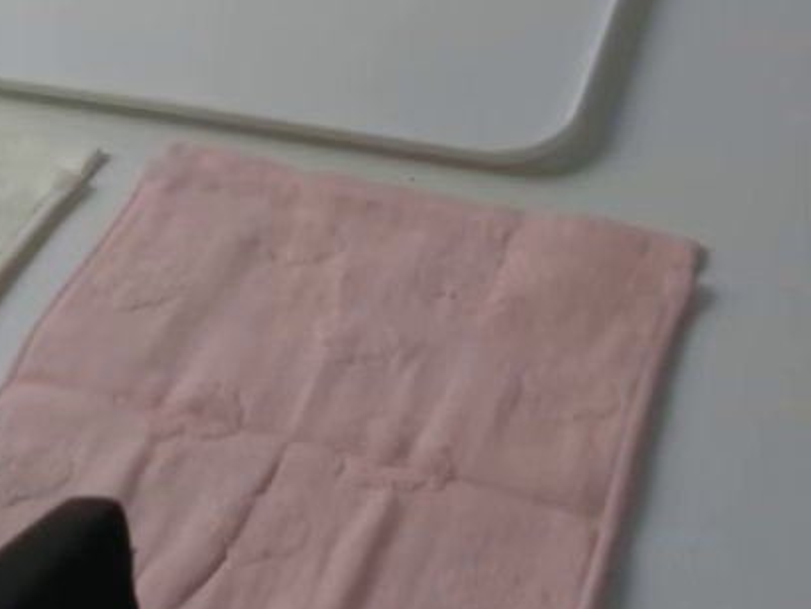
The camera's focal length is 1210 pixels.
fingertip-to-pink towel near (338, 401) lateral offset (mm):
left by 63
